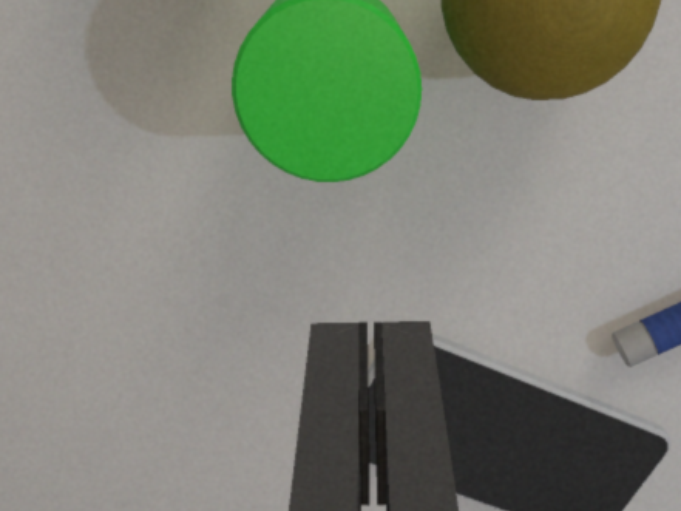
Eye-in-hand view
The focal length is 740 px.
Ranking the phone near x=538, y=443 and the cylinder near x=326, y=82 by distance from the camera, which comes out farther? -> the phone
Identify whichever of the point at x=646, y=244 and the point at x=84, y=494 lies farther from the camera. -> the point at x=84, y=494
Distance of the point at x=507, y=298 from camera < 200 mm? (yes/no) -> no
Hey, which is nearer the camera, the point at x=428, y=108 or the point at x=152, y=504? -> the point at x=428, y=108
